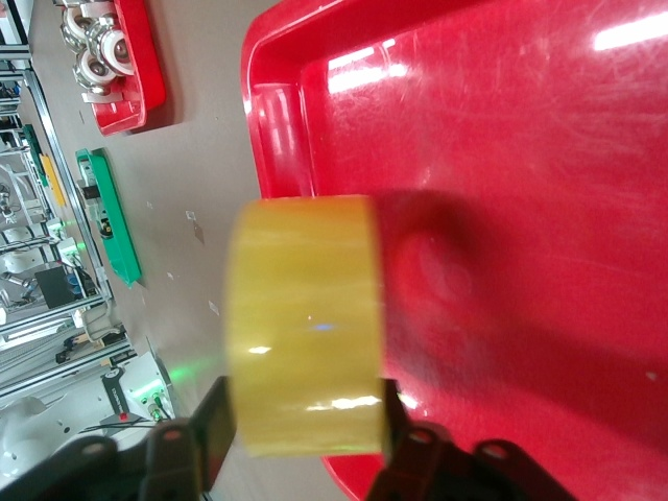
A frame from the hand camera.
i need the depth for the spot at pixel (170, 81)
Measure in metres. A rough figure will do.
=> The camera is 0.42 m from the spot at pixel (170, 81).
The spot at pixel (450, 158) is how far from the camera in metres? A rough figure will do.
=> Around 0.18 m.
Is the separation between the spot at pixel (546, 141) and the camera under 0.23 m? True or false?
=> True
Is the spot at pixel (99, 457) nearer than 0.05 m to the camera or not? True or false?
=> False
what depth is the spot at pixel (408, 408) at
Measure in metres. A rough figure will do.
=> Around 0.26 m.
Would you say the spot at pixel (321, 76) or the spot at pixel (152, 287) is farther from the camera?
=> The spot at pixel (152, 287) is the more distant one.
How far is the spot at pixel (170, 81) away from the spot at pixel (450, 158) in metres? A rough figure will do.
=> Roughly 0.36 m in a straight line.
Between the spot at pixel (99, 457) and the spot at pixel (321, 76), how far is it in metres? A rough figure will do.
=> Estimated: 0.20 m.
